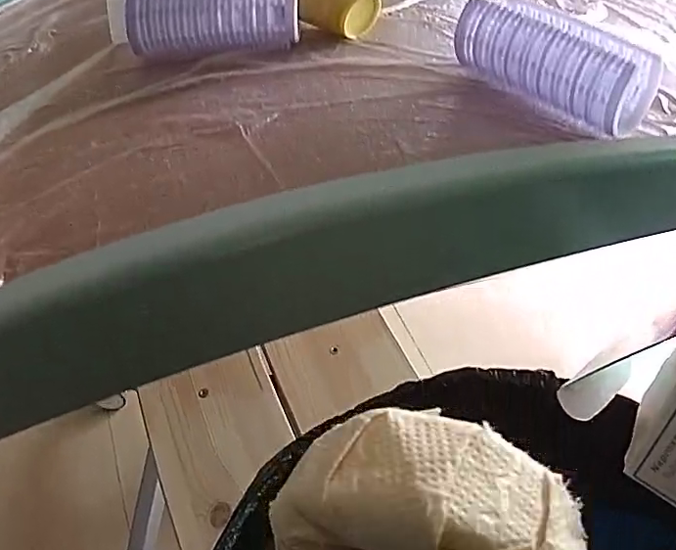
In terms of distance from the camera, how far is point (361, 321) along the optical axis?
0.58 meters

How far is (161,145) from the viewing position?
19.0cm

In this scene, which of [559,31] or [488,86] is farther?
[488,86]

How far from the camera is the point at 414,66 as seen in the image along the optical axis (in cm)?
23.3

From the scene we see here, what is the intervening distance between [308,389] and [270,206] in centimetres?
40.8

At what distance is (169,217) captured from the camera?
16.2 cm

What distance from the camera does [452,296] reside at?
1.24 m

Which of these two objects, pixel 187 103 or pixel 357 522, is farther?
pixel 187 103

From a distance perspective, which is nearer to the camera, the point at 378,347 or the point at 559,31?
the point at 559,31

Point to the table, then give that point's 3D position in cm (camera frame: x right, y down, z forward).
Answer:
(224, 172), at (-3.4, -3.1, 17.7)

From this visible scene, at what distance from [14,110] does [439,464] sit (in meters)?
0.23

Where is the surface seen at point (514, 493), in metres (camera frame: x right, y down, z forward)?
(0.025, 0.031, 0.080)

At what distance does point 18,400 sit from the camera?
0.12m

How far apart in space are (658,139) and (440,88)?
8.4 cm

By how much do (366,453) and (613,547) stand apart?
23.8 centimetres

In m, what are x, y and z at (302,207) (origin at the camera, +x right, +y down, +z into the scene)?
(-0.008, -0.015, 0.133)

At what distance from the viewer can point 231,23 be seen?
225mm

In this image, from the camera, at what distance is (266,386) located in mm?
527
